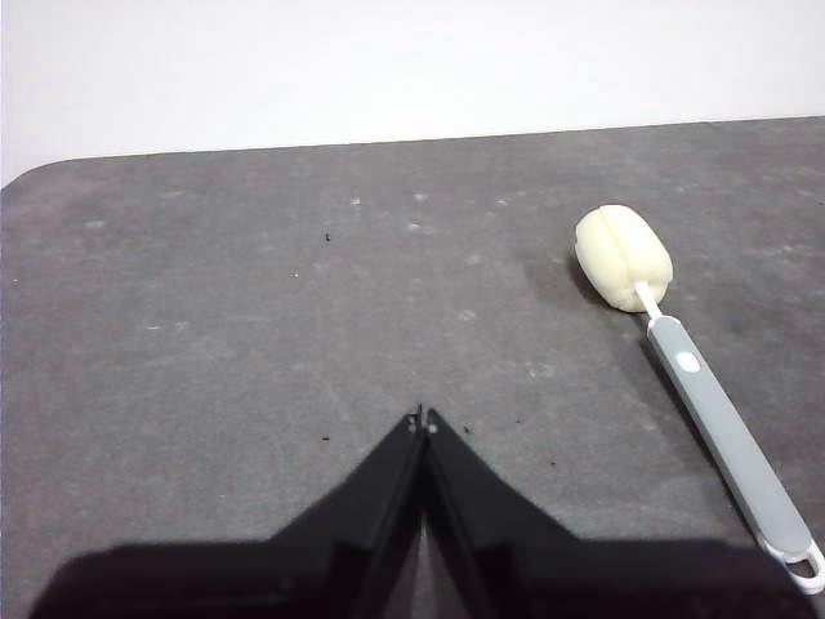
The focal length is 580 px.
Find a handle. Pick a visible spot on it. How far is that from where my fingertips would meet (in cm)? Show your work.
Where the fingertips would meet: at (422, 428), depth ≈ 13.3 cm
Handle: at (771, 515), depth ≈ 24.1 cm
Ahead = object depth - fingertip depth = 24.1 - 13.3 = 10.8 cm
Right of the fingertips ≈ 14.3 cm
Down from the fingertips ≈ 5.7 cm
Total distance = sqrt(ahead^2 + right^2 + down^2) = sqrt(10.8^2 + 14.3^2 + 5.7^2) = 18.8 cm
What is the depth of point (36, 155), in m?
0.669
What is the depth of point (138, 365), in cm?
35.2
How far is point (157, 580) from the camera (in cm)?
5.3
